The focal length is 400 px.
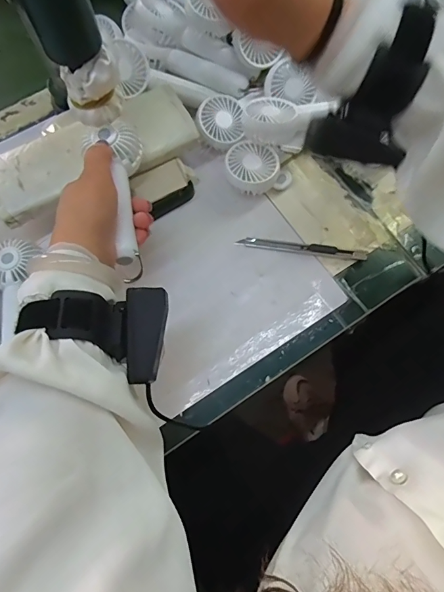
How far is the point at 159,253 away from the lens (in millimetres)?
418

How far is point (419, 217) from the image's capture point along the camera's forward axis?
0.319 meters

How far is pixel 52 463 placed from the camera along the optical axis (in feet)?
0.737

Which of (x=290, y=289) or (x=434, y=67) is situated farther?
(x=290, y=289)

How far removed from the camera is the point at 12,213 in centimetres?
39.3

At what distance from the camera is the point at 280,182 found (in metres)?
0.440

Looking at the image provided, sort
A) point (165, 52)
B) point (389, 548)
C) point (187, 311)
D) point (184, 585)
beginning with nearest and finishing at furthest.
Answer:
point (389, 548)
point (184, 585)
point (187, 311)
point (165, 52)

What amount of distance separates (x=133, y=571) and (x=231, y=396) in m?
0.186

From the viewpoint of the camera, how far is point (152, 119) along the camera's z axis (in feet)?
1.400

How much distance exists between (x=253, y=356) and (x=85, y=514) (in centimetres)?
21.6

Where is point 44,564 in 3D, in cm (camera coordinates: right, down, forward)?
(-8.5, 12.8, 19.4)

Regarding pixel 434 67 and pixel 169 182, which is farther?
pixel 169 182

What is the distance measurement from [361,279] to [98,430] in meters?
0.293

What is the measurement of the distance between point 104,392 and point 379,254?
1.013 feet

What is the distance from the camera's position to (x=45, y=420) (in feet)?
0.772

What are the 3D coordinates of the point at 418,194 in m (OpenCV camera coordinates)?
(0.150, -0.078, 0.310)

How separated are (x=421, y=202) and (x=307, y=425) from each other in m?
0.649

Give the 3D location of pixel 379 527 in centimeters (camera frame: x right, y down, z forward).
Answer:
(8.8, 12.9, 22.5)

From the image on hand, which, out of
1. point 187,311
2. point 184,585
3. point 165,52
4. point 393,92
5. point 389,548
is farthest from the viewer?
point 165,52

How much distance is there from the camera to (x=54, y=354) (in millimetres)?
250

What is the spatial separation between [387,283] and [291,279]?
0.323ft

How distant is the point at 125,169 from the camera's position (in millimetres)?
383

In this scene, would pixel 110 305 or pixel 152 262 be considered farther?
pixel 152 262
